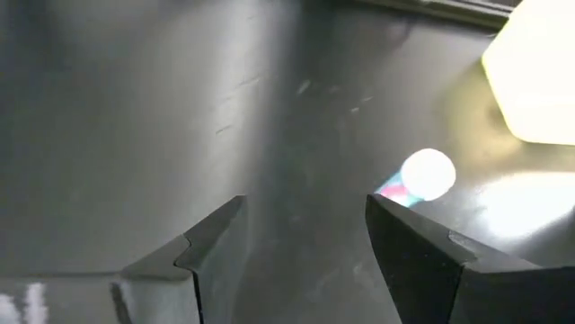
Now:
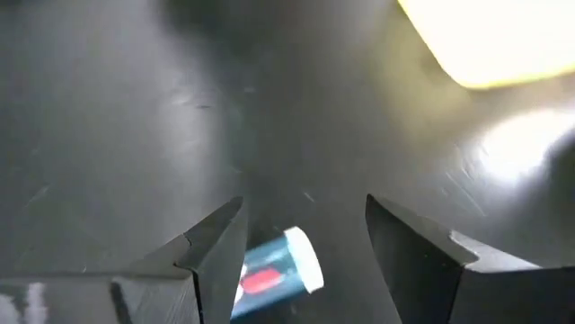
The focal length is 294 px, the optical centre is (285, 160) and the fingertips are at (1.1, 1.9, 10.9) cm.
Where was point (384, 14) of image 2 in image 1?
[466, 70]
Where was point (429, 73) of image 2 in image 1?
[495, 122]
